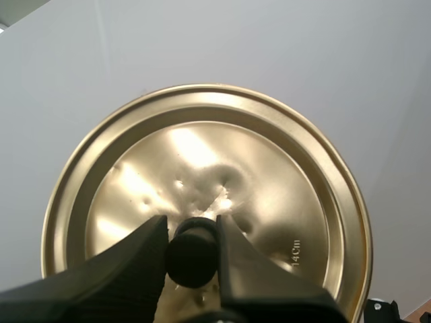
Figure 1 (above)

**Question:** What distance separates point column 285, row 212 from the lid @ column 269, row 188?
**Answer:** Straight-line distance, point column 285, row 212 to the lid @ column 269, row 188: 0.015 m.

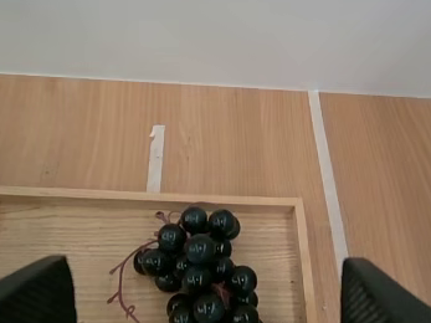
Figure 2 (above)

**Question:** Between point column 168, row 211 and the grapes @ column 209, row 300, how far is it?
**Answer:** The grapes @ column 209, row 300 and point column 168, row 211 are 0.111 m apart.

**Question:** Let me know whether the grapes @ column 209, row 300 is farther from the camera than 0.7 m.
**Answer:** no

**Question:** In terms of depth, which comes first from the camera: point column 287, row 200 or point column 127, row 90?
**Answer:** Of point column 287, row 200 and point column 127, row 90, the shallower in depth is point column 287, row 200.

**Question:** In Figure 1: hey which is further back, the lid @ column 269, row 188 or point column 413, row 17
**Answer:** Between point column 413, row 17 and the lid @ column 269, row 188, the one that lies farther from the camera is point column 413, row 17.

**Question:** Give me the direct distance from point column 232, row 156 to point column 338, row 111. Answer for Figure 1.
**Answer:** Straight-line distance, point column 232, row 156 to point column 338, row 111: 0.334 m.

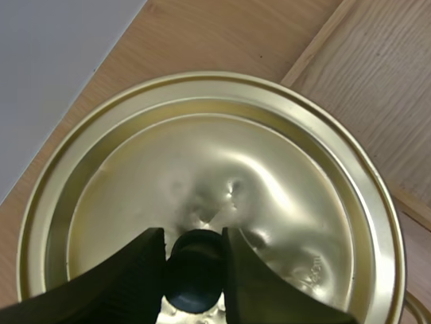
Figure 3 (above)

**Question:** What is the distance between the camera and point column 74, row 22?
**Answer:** Relative to the camera, point column 74, row 22 sits at a depth of 0.294 m.

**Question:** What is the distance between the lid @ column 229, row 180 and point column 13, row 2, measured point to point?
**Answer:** The distance separating the lid @ column 229, row 180 and point column 13, row 2 is roughly 0.315 m.

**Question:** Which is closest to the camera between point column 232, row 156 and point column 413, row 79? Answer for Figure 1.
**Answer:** In the comparison between point column 232, row 156 and point column 413, row 79, the closer to the camera is point column 232, row 156.

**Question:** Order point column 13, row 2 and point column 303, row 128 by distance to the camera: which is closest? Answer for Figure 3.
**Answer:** Measured from the camera, the closer of point column 13, row 2 and point column 303, row 128 is point column 303, row 128.

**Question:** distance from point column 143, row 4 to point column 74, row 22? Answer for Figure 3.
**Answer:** A straight line from point column 143, row 4 to point column 74, row 22 would be 0.071 m long.

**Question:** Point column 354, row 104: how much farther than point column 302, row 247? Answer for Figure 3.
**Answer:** Depth-wise, point column 354, row 104 exceeds point column 302, row 247 by 0.095 m.

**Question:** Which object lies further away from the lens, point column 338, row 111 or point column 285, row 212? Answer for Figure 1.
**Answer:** Given point column 338, row 111 and point column 285, row 212, the farther one from the lens is point column 338, row 111.

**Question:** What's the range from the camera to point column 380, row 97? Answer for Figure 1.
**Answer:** The camera's distance to point column 380, row 97 comes out to 0.419 m.

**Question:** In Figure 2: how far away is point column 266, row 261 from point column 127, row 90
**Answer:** A straight line from point column 127, row 90 to point column 266, row 261 would be 0.233 m long.

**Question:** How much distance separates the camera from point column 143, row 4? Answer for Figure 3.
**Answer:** Judging by eye, point column 143, row 4 is 0.280 m from the camera.

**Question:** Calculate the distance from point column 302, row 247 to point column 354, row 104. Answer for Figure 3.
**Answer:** The segment joining point column 302, row 247 and point column 354, row 104 has a length of 0.142 m.

